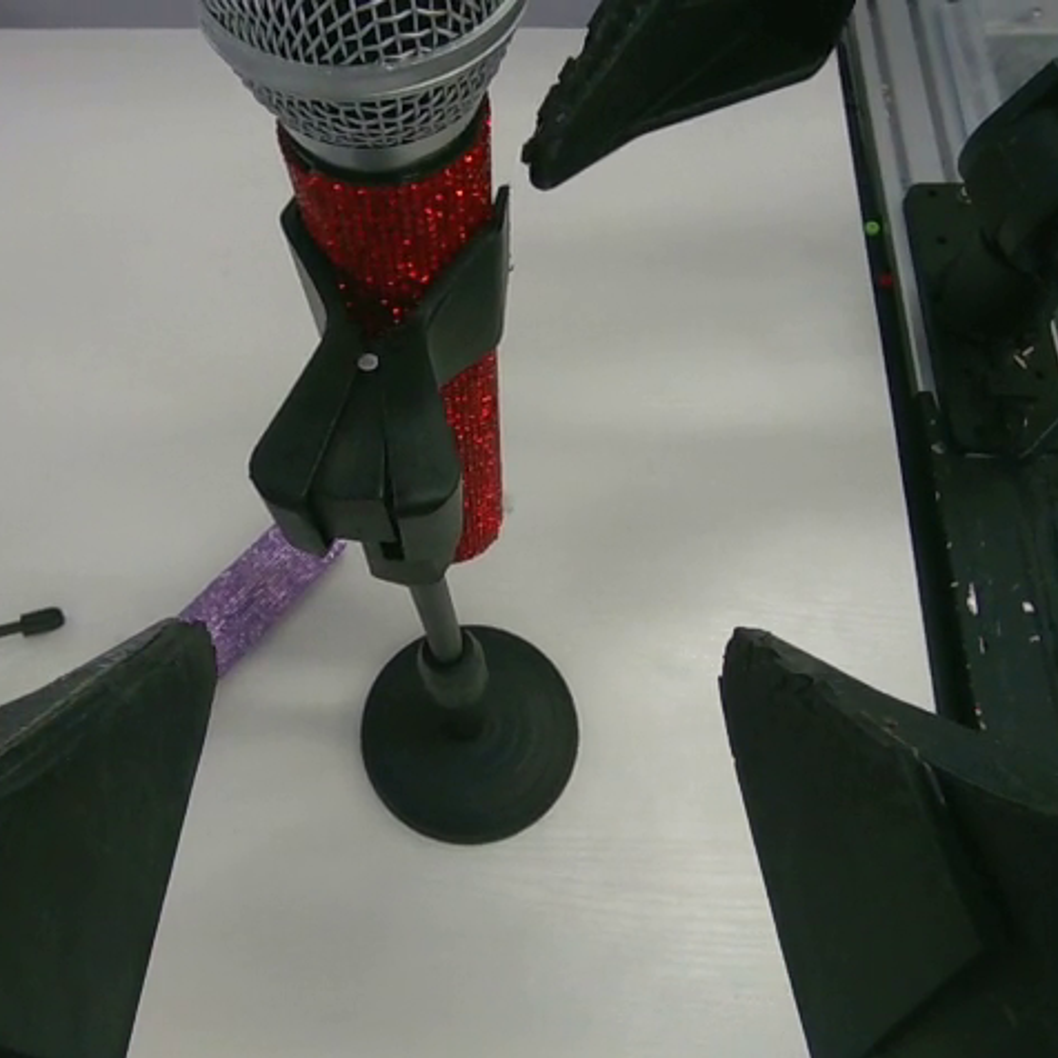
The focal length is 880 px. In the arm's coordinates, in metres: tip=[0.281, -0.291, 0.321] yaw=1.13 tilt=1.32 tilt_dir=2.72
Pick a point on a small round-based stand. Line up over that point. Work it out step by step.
Small round-based stand: pixel (470, 732)
Where the gripper would land: (520, 844)
Offset right in the picture ≈ -0.023 m
Offset up in the picture ≈ 0.051 m
Picture right, in the arm's axes = (cos(yaw), sin(yaw)) = (cos(1.13), sin(1.13)) = (0.427, 0.904)
Picture up, in the arm's axes = (-sin(yaw), cos(yaw)) = (-0.904, 0.427)
Move = offset right × picture right + offset up × picture up = -0.023 × (0.427, 0.904) + 0.051 × (-0.904, 0.427) = (-0.056, 0.001) m
Goal = tip + move = (0.281, -0.291) + (-0.056, 0.001) = (0.225, -0.290) m
Length of the move = √((-0.056)² + 0.001²) = 0.056 m
Already lined up (within 0.02 m)? 0.056 ≥ 0.02, so no
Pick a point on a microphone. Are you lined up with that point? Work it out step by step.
Microphone: pixel (372, 83)
Where the gripper would land: (520, 844)
Offset right in the picture ≈ -0.008 m
Offset up in the picture ≈ 0.063 m
Picture right, in the arm's axes = (cos(yaw), sin(yaw)) = (cos(1.13), sin(1.13)) = (0.427, 0.904)
Picture up, in the arm's axes = (-sin(yaw), cos(yaw)) = (-0.904, 0.427)
Move = offset right × picture right + offset up × picture up = -0.008 × (0.427, 0.904) + 0.063 × (-0.904, 0.427) = (-0.060, 0.020) m
Goal = tip + move = (0.281, -0.291) + (-0.060, 0.020) = (0.221, -0.271) m
Length of the move = √((-0.060)² + 0.020²) = 0.063 m
Lined up (within 0.02 m)? 0.063 ≥ 0.02, so no
